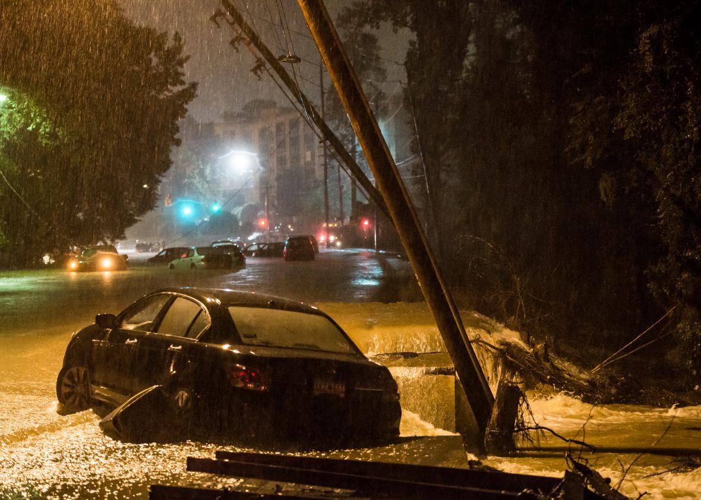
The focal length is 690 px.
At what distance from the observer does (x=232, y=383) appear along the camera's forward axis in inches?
205

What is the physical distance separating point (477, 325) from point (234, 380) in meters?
7.15

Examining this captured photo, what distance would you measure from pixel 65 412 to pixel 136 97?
74.0ft

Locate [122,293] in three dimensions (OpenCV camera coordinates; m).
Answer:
(-7.47, 1.43, 22.48)

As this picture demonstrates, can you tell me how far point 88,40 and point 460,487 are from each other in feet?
81.6

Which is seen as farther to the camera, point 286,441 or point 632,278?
point 632,278

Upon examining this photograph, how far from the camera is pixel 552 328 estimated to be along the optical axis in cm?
1224

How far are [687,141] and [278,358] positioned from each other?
7.98 m

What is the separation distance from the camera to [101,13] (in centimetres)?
2520

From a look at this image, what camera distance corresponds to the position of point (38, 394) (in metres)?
8.23

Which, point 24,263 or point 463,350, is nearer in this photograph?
point 463,350

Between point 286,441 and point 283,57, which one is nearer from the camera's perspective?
point 286,441

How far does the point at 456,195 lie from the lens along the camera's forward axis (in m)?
41.9

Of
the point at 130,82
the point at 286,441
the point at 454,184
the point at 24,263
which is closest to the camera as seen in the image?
the point at 286,441

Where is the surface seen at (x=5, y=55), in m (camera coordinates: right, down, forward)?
(-10.54, -5.94, 20.98)

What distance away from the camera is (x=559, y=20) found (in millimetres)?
16656

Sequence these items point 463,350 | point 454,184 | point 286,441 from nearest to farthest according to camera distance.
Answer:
point 286,441, point 463,350, point 454,184

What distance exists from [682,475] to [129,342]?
16.5ft

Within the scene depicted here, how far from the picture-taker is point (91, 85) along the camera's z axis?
23.9m

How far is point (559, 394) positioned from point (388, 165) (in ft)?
17.1

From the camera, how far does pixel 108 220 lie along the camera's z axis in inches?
1377

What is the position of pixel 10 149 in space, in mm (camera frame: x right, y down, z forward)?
(-12316, -3631, 24953)

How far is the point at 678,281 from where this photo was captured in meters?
11.9
